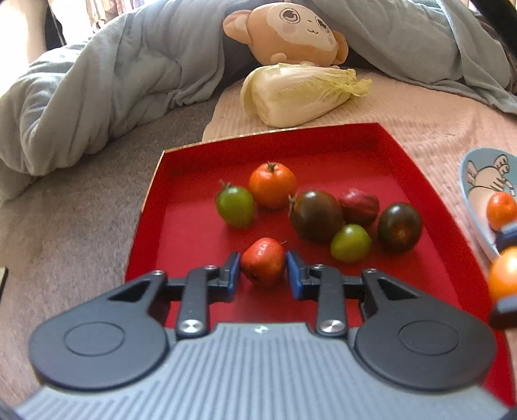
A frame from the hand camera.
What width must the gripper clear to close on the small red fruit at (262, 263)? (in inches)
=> 1.1 in
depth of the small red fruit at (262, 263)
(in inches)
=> 5.5 in
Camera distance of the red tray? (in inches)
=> 7.9 in
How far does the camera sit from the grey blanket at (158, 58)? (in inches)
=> 15.0 in
